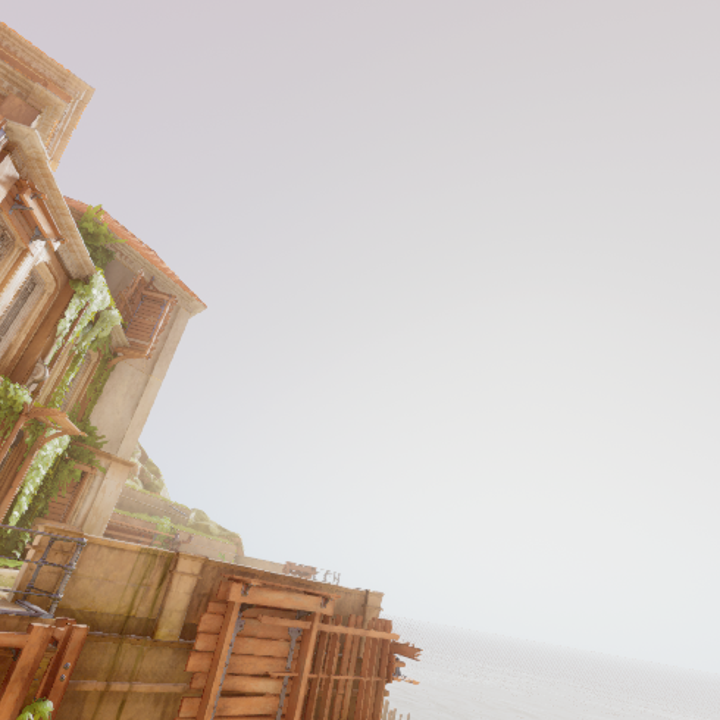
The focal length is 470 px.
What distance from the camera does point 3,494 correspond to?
51.0 feet

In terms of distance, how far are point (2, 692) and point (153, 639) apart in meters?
3.25

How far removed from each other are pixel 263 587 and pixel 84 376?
1317 centimetres

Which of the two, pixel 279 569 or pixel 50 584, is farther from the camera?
pixel 279 569

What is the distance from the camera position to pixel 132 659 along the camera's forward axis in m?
8.58

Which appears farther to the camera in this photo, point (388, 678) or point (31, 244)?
point (31, 244)

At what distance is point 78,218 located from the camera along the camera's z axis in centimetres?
1990

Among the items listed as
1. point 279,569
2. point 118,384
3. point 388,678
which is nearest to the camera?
point 388,678

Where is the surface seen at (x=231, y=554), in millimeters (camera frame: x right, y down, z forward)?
(-8449, 13004, 32112)

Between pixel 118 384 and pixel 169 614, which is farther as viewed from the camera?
pixel 118 384

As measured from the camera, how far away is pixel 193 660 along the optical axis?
357 inches

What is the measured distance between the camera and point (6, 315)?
1392 cm

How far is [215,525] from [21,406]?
2663 centimetres

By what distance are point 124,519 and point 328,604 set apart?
19.3m

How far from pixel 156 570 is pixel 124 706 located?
210cm

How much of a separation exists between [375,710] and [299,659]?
109 inches

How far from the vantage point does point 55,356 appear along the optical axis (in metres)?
15.2

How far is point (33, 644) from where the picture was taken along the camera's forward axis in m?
6.04

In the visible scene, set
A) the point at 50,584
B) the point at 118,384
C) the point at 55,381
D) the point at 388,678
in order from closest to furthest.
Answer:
the point at 50,584 < the point at 388,678 < the point at 55,381 < the point at 118,384

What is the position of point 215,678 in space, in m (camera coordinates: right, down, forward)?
(-2.65, 5.91, 8.97)

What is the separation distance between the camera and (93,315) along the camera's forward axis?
17.1 m

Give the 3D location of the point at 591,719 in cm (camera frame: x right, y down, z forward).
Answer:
(3180, 4904, 6286)

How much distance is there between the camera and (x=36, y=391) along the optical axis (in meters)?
14.7
